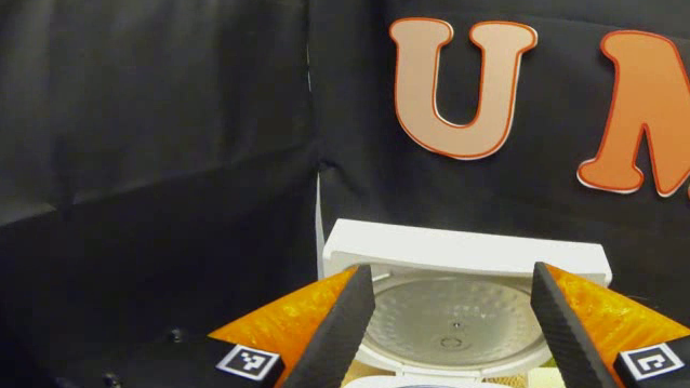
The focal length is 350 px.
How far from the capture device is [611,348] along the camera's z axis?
0.069 m

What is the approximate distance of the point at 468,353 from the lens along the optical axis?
0.343 m

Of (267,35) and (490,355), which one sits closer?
(490,355)

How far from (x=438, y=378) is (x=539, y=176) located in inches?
17.34

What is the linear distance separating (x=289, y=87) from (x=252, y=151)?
0.212 metres

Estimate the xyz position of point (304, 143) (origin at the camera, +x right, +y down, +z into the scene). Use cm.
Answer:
(-11.2, -14.9, 91.8)

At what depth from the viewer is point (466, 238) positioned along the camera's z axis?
0.261m

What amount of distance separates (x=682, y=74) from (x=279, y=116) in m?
0.858

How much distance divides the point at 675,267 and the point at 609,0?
22.91 inches

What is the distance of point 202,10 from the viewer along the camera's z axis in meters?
0.582

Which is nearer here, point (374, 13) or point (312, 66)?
point (374, 13)

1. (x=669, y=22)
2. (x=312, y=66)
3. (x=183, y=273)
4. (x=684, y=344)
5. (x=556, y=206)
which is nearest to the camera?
(x=684, y=344)

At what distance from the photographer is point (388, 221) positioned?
94.5cm

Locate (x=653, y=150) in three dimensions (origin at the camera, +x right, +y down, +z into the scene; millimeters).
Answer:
(492, -57, 391)

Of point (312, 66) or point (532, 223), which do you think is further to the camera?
point (312, 66)

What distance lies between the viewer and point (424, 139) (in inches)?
29.39

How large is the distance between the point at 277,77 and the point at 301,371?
81.4 centimetres

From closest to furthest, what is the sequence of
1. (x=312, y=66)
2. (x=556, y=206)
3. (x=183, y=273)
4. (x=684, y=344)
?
(x=684, y=344), (x=556, y=206), (x=183, y=273), (x=312, y=66)

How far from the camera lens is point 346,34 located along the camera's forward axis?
80.3 cm

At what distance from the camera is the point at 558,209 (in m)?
0.552

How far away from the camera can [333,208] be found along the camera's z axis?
3.369ft

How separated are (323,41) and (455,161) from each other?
49.8 centimetres

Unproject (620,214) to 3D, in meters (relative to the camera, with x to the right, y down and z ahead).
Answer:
(0.470, 0.066, 0.467)
